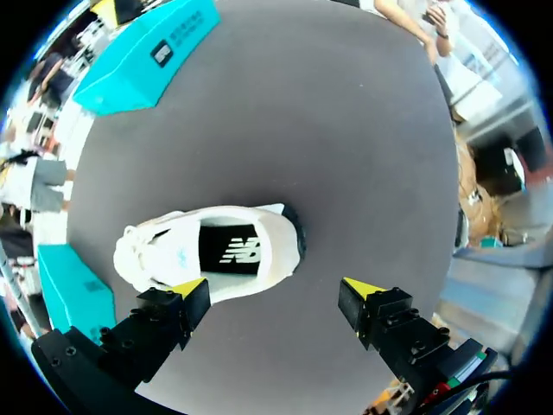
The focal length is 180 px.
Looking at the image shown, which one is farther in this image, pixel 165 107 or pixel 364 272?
pixel 165 107

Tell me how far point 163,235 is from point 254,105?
0.234 m

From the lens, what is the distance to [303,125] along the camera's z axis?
9.92 inches

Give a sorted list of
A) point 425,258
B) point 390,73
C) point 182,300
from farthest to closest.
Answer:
point 390,73
point 425,258
point 182,300

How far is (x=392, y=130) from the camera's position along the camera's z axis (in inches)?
9.57

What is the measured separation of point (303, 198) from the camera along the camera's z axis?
244 millimetres

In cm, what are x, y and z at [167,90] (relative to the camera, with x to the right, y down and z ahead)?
(-23.1, -26.0, 27.7)

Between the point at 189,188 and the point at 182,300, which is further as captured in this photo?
the point at 189,188

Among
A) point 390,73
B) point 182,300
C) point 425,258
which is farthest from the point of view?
point 390,73

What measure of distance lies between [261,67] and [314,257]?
0.346 meters

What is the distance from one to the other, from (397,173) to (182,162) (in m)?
0.343

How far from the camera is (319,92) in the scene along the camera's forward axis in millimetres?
255

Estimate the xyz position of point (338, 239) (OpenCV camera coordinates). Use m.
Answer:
(0.086, 0.037, 0.237)

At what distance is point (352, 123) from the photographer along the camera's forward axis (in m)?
0.248

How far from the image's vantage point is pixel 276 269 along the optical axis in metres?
0.134

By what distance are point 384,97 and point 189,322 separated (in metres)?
0.408

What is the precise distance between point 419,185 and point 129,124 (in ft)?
1.932

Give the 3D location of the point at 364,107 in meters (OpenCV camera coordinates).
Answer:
(0.152, -0.178, 0.249)

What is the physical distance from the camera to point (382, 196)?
9.33 inches

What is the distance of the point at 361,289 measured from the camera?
8.3 centimetres

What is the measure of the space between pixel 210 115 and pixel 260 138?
10.3 cm

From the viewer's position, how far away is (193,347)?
23.3 cm

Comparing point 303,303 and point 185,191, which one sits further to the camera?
point 185,191
